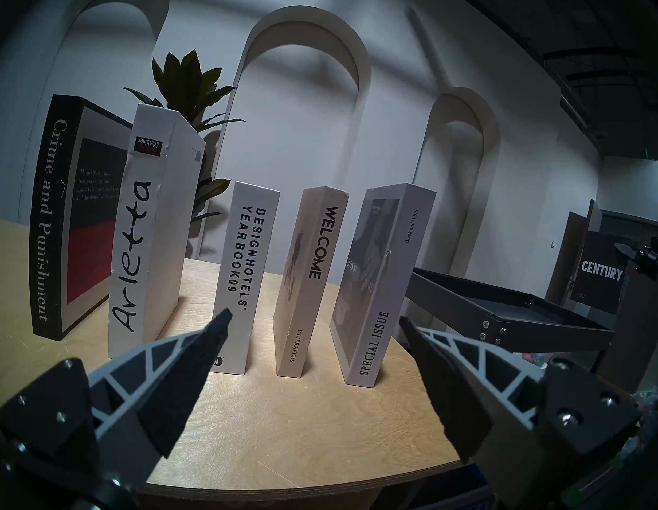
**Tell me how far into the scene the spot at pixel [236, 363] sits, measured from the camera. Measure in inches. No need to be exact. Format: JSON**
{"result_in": 12}

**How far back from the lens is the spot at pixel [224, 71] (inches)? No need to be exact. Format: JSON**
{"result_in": 51}

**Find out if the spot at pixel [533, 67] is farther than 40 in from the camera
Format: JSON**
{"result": true}

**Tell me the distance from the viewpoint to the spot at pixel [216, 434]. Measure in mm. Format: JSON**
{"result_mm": 208}

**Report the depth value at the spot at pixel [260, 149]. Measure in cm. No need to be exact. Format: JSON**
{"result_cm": 164}

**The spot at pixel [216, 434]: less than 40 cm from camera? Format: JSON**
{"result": true}

